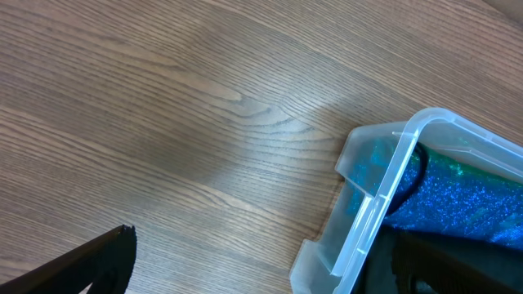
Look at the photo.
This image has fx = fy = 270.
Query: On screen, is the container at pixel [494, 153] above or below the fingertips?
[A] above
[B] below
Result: A
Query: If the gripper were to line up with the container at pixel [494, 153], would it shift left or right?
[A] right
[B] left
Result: A
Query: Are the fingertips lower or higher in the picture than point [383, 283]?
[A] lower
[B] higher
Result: B
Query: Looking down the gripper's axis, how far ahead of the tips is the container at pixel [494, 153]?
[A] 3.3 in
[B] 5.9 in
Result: B
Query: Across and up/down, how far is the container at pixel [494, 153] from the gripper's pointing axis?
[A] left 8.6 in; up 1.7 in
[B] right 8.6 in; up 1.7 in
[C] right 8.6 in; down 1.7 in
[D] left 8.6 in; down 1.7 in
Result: C
